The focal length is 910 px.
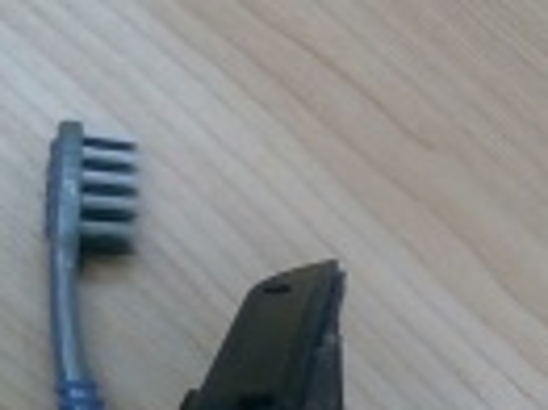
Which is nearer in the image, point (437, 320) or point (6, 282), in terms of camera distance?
point (6, 282)

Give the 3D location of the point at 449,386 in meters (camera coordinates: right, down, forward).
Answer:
(0.041, 0.042, 0.205)

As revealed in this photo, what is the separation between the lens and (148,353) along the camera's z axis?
18.9cm

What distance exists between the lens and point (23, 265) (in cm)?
19.0

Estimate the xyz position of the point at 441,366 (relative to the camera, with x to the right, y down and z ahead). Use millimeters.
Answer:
(39, 38, 207)

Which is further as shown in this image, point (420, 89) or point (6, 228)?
point (420, 89)

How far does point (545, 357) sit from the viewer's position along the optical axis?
21.6 cm

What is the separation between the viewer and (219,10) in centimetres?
23.3

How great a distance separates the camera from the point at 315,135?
0.225 meters

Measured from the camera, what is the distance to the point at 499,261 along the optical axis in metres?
0.224

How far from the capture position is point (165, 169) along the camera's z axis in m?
0.209

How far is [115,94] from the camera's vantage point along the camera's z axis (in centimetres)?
21.4

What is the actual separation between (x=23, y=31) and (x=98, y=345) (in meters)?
0.074

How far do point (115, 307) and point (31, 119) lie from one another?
45 millimetres

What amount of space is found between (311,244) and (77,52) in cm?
6.8

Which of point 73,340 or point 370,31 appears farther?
point 370,31

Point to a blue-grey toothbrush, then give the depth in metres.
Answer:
(73, 303), 0.185 metres

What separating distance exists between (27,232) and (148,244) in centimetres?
2.4
